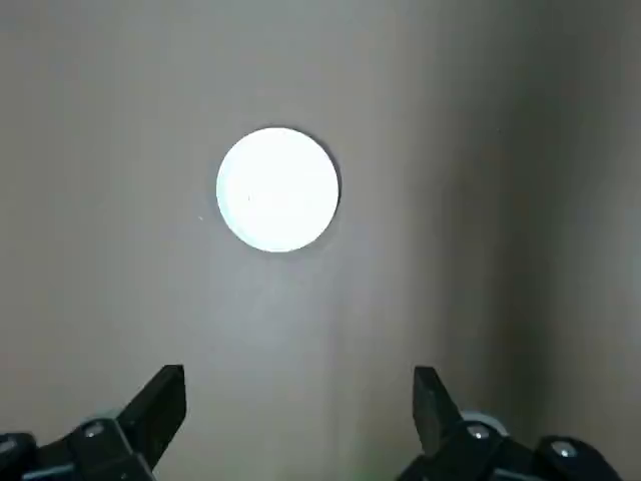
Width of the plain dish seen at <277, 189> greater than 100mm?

yes

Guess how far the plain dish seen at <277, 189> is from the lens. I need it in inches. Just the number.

23.2

